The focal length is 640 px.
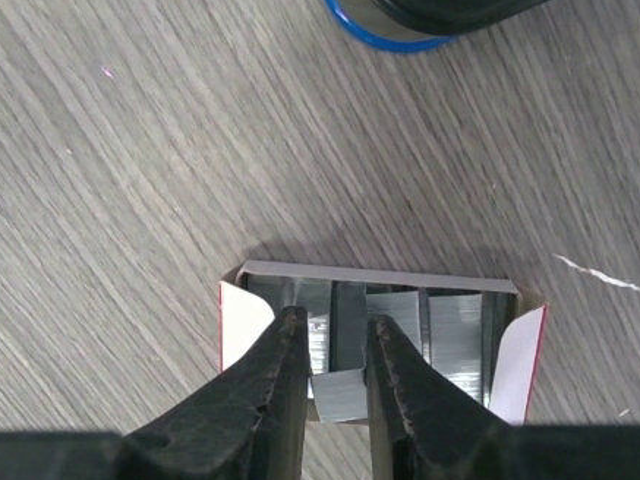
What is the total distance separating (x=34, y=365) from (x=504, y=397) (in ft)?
0.415

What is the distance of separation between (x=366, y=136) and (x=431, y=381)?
0.068 meters

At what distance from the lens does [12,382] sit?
7.11 inches

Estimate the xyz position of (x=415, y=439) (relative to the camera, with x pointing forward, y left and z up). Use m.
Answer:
(0.073, -0.011, -0.023)

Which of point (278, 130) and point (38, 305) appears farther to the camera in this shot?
point (38, 305)

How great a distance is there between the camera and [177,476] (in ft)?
0.142

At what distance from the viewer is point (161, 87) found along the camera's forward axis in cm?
14.8

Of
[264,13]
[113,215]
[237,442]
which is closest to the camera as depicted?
[237,442]

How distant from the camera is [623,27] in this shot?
0.134 metres

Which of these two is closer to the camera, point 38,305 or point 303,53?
point 303,53

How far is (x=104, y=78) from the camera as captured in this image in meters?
0.148

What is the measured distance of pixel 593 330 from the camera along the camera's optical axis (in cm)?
15.9

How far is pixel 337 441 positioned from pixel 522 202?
0.275ft

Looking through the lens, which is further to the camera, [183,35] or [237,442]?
[183,35]

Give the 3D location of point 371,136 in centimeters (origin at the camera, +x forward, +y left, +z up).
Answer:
(14.7, -1.2, 2.4)

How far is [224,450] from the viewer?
7.0 centimetres

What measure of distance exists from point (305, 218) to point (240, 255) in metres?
0.019

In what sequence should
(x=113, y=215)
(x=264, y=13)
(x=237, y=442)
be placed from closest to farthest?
(x=237, y=442), (x=264, y=13), (x=113, y=215)

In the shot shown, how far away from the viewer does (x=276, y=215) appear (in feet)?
0.512

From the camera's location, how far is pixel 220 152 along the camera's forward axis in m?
0.152

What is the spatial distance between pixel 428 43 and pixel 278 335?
69 mm

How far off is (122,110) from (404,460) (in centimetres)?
11.5

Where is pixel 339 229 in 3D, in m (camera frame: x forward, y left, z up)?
(0.156, -0.005, 0.003)
